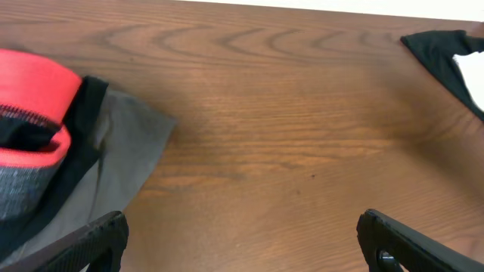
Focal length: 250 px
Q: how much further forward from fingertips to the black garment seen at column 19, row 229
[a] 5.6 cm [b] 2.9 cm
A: a
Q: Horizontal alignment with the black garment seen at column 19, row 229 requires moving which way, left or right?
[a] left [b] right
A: a
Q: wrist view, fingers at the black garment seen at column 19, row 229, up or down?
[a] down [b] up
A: a
